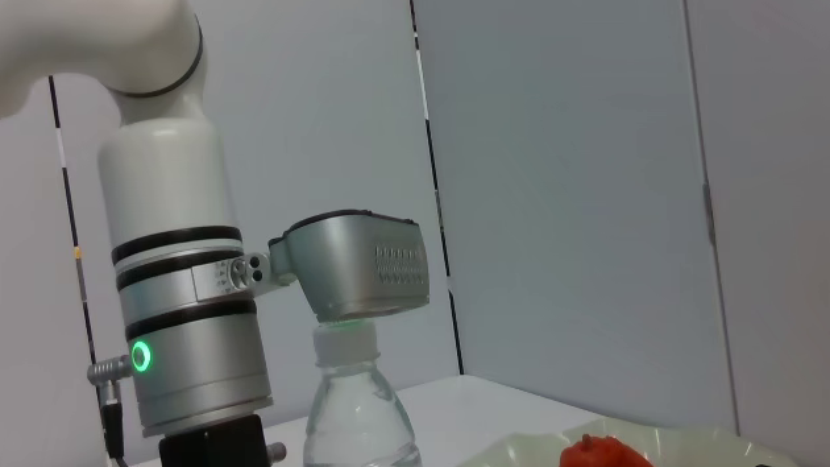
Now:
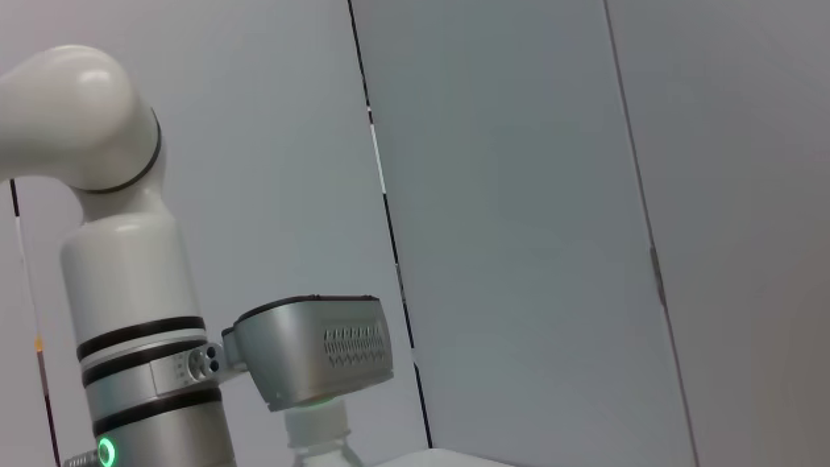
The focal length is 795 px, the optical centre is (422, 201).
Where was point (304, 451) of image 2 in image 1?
[332, 371]
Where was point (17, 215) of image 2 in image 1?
[58, 127]
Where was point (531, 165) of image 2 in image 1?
[582, 93]
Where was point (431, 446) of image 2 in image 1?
[462, 373]
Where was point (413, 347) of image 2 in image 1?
[448, 275]
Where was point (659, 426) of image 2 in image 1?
[698, 368]
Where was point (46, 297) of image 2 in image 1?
[85, 205]
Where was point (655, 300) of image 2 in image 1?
[704, 239]
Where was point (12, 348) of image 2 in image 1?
[51, 254]
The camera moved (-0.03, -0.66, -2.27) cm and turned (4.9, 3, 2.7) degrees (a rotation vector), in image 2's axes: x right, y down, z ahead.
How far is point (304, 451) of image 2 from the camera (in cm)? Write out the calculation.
In image 1: (332, 371)
Lens distortion: small
Without the rotation = (332, 371) rotated by (-4.9, -3, -2.7) degrees = (297, 450)
Disparity in x = 297 - 304 = -7 px, too small to triangulate
Depth by eye ~ 40.9 cm
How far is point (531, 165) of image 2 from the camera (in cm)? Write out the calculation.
In image 1: (582, 93)
Lens distortion: small
Without the rotation = (582, 93) rotated by (-4.9, -3, -2.7) degrees = (534, 156)
Disparity in y = 156 - 165 = -9 px, too small to triangulate
Depth by eye ~ 77.0 cm
